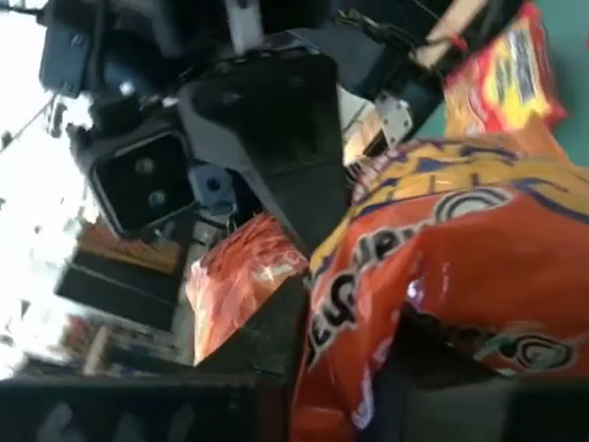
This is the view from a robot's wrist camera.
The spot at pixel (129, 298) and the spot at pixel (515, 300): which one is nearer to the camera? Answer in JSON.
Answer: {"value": "spot at pixel (515, 300)"}
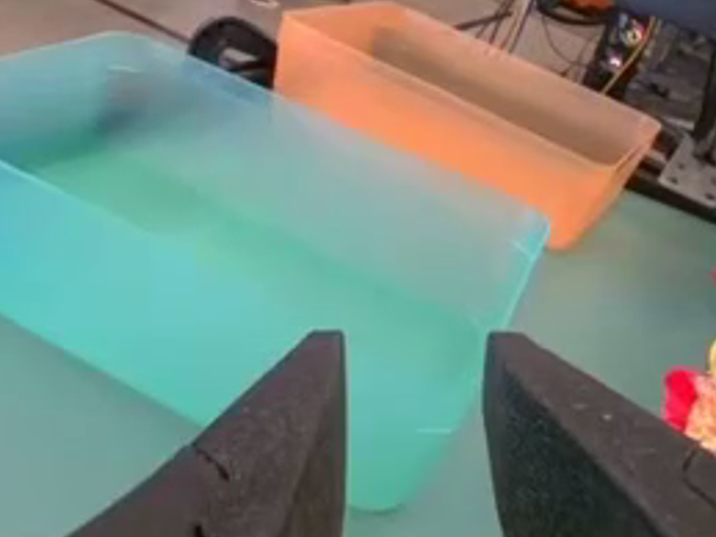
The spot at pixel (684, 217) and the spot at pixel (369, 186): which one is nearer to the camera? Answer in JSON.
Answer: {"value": "spot at pixel (369, 186)"}
